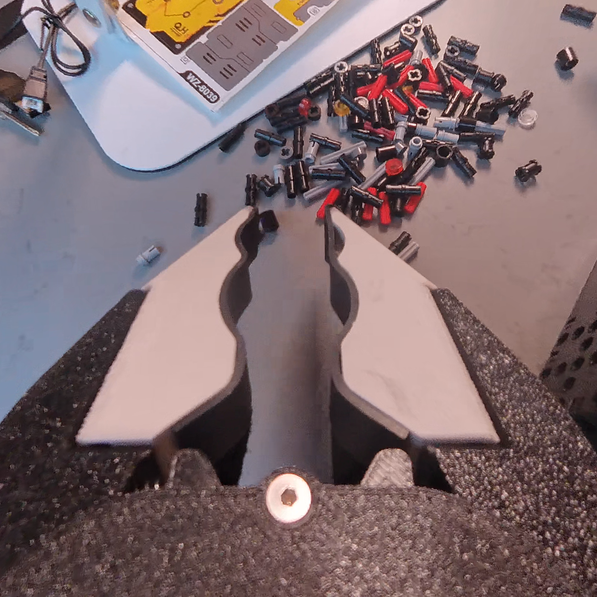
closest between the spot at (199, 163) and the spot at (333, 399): spot at (333, 399)
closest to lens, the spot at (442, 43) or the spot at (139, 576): spot at (139, 576)
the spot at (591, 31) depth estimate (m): 0.188
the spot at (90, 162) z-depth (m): 0.193
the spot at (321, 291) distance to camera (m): 0.170
